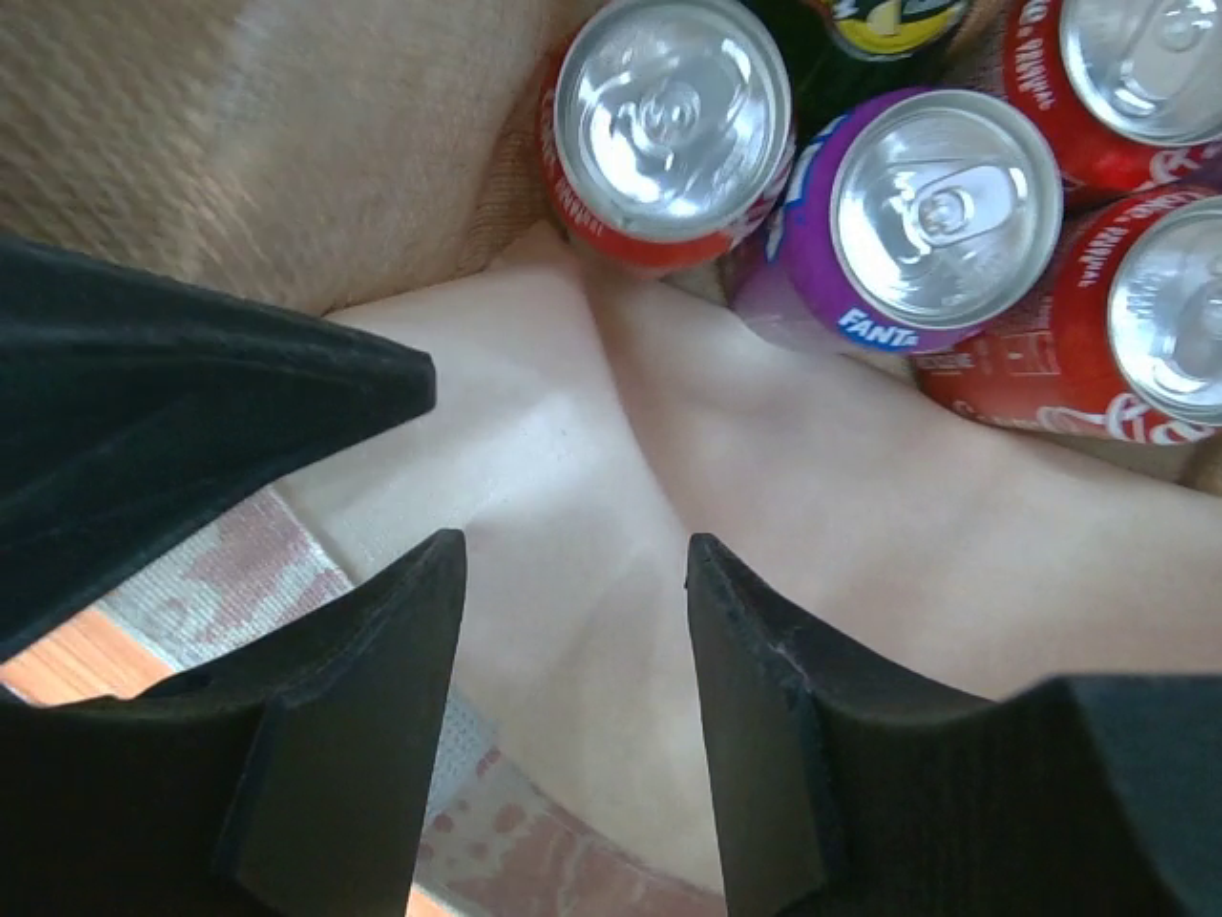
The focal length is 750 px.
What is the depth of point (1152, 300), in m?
0.171
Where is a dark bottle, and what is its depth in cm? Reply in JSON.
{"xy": [850, 52], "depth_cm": 18.0}
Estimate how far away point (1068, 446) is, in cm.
25.8
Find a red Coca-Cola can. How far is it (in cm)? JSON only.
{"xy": [1110, 354], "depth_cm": 17.4}
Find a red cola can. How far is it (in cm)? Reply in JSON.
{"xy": [663, 104], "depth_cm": 16.8}
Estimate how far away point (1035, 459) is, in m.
0.250
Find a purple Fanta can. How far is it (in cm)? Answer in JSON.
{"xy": [913, 228], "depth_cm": 17.1}
